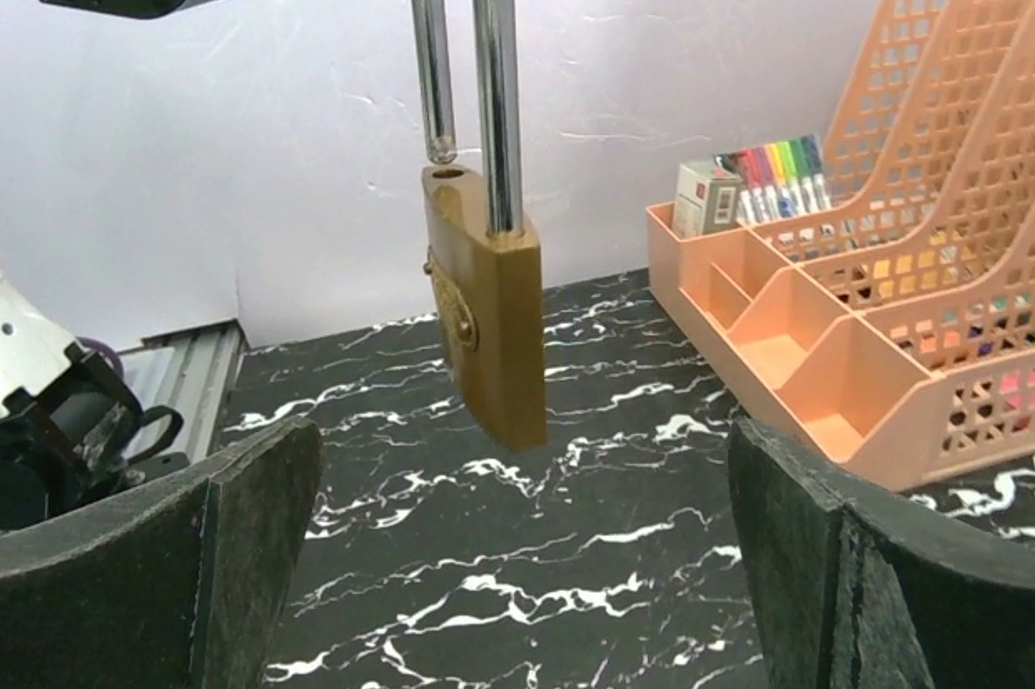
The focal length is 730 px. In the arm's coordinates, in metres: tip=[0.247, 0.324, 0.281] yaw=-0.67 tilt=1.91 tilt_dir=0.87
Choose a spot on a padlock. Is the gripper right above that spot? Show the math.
Padlock: pixel (491, 314)
Going straight down, the gripper lands at: (519, 431)
Error right in the picture ≈ -0.002 m
Error up in the picture ≈ -0.001 m
Picture right, in the arm's axes = (cos(yaw), sin(yaw)) = (cos(-0.67), sin(-0.67)) = (0.784, -0.621)
Picture up, in the arm's axes = (-sin(yaw), cos(yaw)) = (0.621, 0.784)
Move = error right × picture right + error up × picture up = -0.002 × (0.784, -0.621) + (-0.001) × (0.621, 0.784) = (-0.002, 0.000) m
Goal = tip + move = (0.247, 0.324) + (-0.002, 0.000) = (0.245, 0.324) m
Length of the move = √((-0.002)² + 0.000²) = 0.002 m
Lined up (within 0.02 m)? 0.002 < 0.02, so yes
